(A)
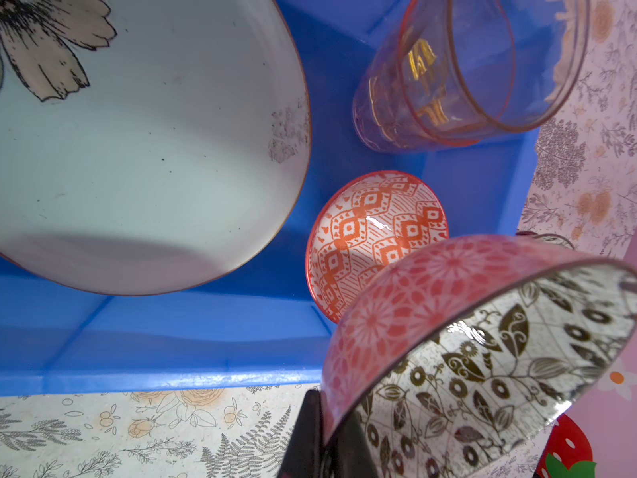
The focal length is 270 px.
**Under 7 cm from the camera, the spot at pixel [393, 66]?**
No.

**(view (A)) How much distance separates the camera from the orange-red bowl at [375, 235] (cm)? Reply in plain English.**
That's 21.1 cm.

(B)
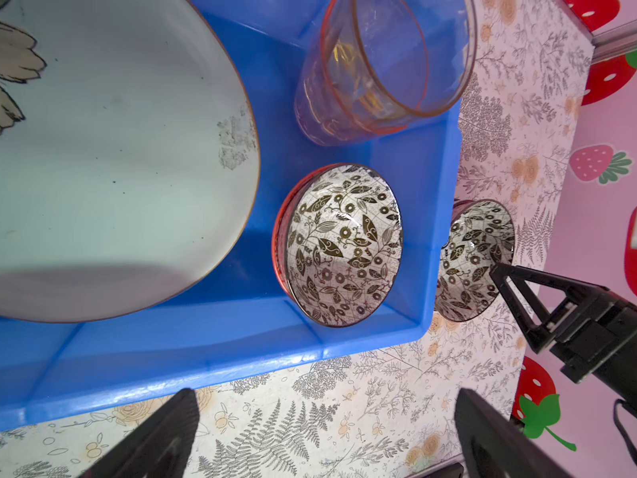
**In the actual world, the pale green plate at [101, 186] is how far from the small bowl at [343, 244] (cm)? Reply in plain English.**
Somewhere around 18.2 cm.

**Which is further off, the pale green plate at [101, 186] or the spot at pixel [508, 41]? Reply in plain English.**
The spot at pixel [508, 41] is the more distant one.

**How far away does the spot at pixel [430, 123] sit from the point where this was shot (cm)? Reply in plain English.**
22.4 cm.

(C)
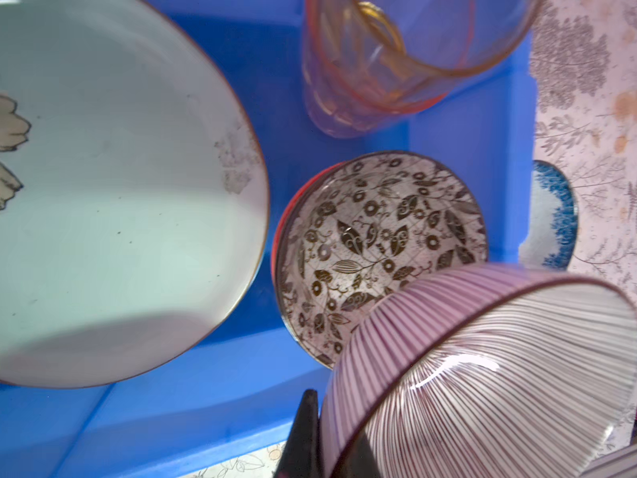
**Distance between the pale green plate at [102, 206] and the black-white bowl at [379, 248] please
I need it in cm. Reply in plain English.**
About 17.3 cm, straight-line.

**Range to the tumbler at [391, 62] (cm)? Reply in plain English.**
The camera is 9.3 cm from the tumbler at [391, 62].

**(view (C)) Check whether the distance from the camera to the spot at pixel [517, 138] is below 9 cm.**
No.

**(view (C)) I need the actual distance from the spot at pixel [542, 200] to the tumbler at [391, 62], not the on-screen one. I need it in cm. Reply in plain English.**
Roughly 23.8 cm.

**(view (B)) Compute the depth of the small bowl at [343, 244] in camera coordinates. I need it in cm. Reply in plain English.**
The small bowl at [343, 244] sits about 25.3 cm away.

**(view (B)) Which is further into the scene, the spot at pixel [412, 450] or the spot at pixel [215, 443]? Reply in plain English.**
The spot at pixel [412, 450] is further.

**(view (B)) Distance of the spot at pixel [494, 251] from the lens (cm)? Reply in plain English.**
Roughly 28.5 cm from the viewpoint.

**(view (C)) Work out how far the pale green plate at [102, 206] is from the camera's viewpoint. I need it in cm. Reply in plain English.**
16.1 cm.

